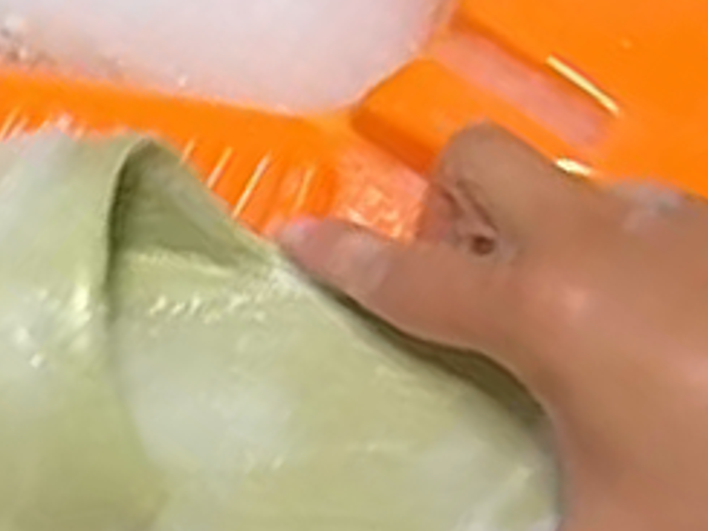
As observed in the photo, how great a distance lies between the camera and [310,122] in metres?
0.459

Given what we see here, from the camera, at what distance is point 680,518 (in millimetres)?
350

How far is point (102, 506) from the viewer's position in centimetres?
35.8

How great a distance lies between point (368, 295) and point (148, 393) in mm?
58

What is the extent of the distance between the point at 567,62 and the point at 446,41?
1.25 inches

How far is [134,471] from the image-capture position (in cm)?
35.7

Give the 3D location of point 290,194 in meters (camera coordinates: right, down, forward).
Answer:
(-0.016, -0.018, 0.443)

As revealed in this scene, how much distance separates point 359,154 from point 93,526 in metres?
0.137

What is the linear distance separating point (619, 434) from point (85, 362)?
0.111 m

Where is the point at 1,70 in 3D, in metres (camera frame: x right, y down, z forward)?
(-0.102, -0.056, 0.492)

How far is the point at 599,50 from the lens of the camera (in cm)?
43.6

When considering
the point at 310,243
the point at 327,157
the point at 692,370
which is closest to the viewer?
the point at 692,370

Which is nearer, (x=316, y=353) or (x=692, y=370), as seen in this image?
(x=692, y=370)

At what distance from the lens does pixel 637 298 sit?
0.358m

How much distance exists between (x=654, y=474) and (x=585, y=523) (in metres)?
0.018

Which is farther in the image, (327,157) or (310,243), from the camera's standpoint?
(327,157)

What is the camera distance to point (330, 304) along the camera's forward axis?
1.351ft

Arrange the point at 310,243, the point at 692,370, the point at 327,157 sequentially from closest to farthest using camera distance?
the point at 692,370
the point at 310,243
the point at 327,157

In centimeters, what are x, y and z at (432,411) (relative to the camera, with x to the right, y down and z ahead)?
(1.8, 3.4, 40.1)

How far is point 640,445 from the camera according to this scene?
1.156 feet

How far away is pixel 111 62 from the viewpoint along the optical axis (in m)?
0.489

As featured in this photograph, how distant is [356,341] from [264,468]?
3.8 centimetres
